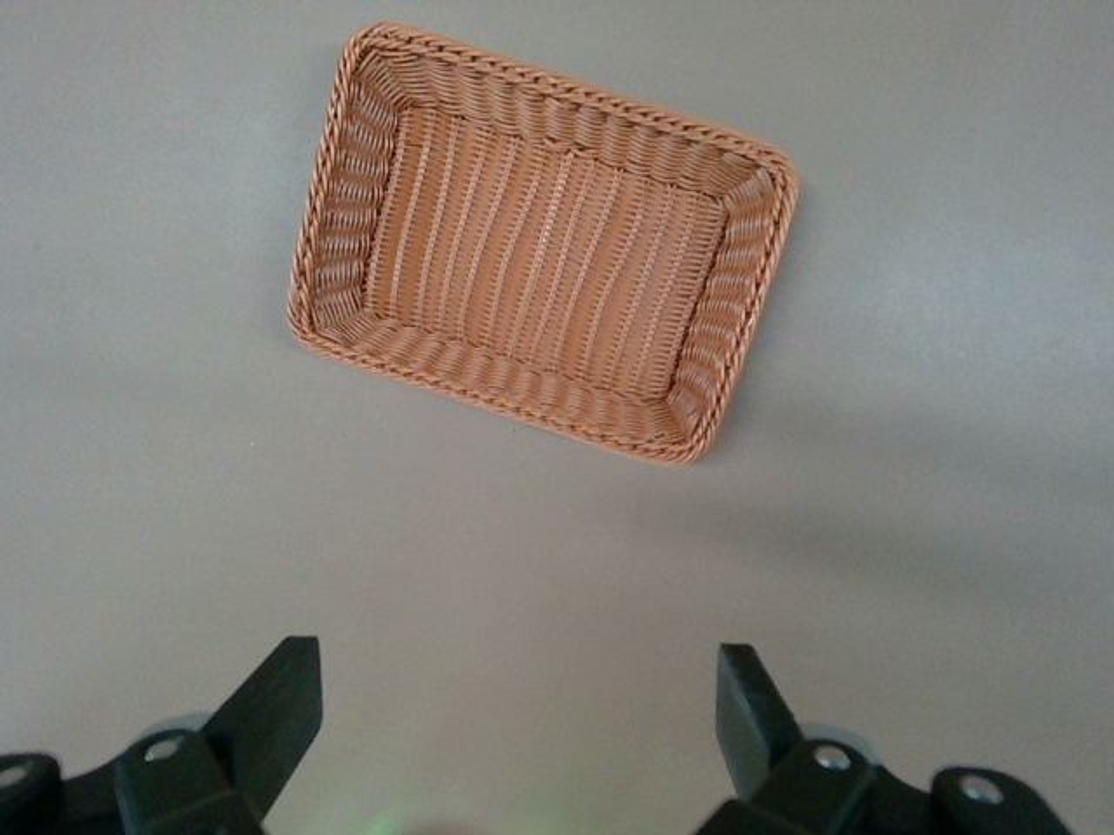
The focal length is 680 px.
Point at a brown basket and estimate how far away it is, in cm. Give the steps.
Location: (531, 244)
Edge pixels: (314, 173), (755, 317)
Size in the image = sqrt((755 - 314)^2 + (317 - 173)^2) = 464 px
Actual size ≈ 34.3 cm
Distance = focal length * actual size / size in the image = 680 * 34.3 / 464 = 50.3 cm
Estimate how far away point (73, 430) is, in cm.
60.7
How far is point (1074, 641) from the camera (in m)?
0.591
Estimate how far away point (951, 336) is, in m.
0.548
